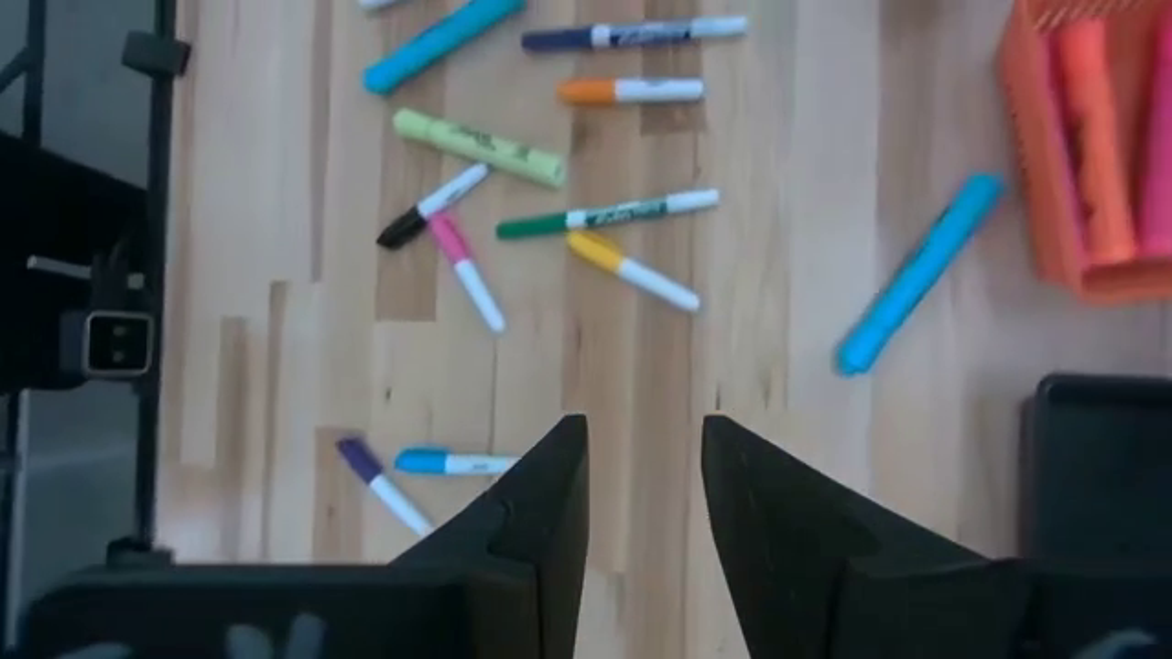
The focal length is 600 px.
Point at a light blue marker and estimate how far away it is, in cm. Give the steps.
Pixel: (965, 213)
Endpoints: (842, 373), (995, 175)
Apparent size = √((995 - 842)² + (373 - 175)²) = 250 px
Real size ≈ 12.3 cm
Distance = focal length × real size / apparent size = 600 × 12.3 / 250 = 29.5 cm
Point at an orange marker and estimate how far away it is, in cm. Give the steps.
Pixel: (625, 90)
Endpoints: (559, 91), (704, 91)
Apparent size = 704 - 559 = 145 px
Real size ≈ 8.7 cm
Distance = focal length × real size / apparent size = 600 × 8.7 / 145 = 36.0 cm
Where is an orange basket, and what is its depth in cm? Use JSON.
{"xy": [1138, 280], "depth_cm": 25.7}
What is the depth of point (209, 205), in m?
0.438
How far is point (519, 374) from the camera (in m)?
0.371
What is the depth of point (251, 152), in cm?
42.9
